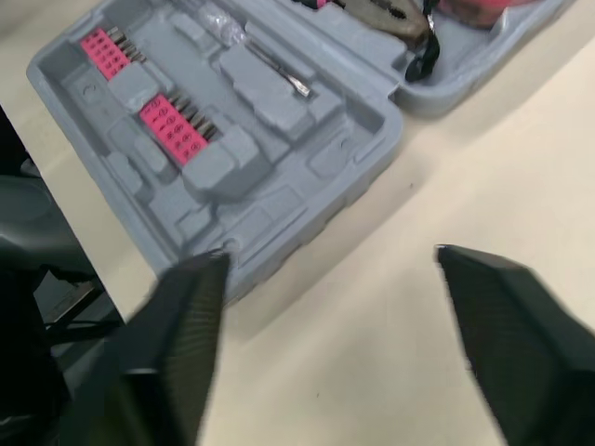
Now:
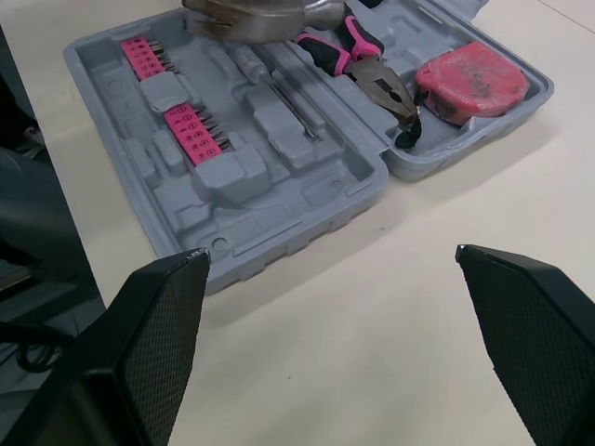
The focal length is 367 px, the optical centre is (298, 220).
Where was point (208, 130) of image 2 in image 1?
[188, 120]
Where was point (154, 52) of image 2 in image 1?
[115, 42]
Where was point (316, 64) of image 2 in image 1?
[293, 0]
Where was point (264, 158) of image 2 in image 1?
[256, 137]
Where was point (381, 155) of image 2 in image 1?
[391, 97]
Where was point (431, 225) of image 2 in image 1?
[470, 169]
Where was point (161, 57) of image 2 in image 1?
[124, 46]
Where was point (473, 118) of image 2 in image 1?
[507, 10]
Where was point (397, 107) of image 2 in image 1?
[402, 26]
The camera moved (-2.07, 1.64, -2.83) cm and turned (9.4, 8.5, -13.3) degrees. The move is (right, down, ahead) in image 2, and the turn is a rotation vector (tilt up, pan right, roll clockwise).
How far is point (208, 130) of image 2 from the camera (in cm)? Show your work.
Match in image 1: (188, 120)
Lens distortion: small
With the camera's turn undone = (188, 120) rotated by (-9.4, -8.5, 13.3) degrees = (151, 150)
Parallax in x = 151 - 208 = -57 px
Pixels from centre = 151 - 298 = -147 px
Depth = (focal length · move right - pixels from centre · move ahead) / parallax = (367 · (-2.07) - (-147) · (-2.83)) / (-57) = (-759.69 - 416.01) / (-57) = -1175.7 / (-57) = 20.6 cm
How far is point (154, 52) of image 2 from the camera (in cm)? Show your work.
Match in image 1: (115, 42)
Lens distortion: small
With the camera's turn undone = (115, 42) rotated by (-9.4, -8.5, 13.3) degrees = (100, 58)
Parallax in x = 100 - 154 = -54 px
Pixels from centre = 100 - 298 = -198 px
Depth = (focal length · move right - pixels from centre · move ahead) / parallax = (367 · (-2.07) - (-198) · (-2.83)) / (-54) = (-759.69 - 560.34) / (-54) = -1320.03 / (-54) = 24.4 cm
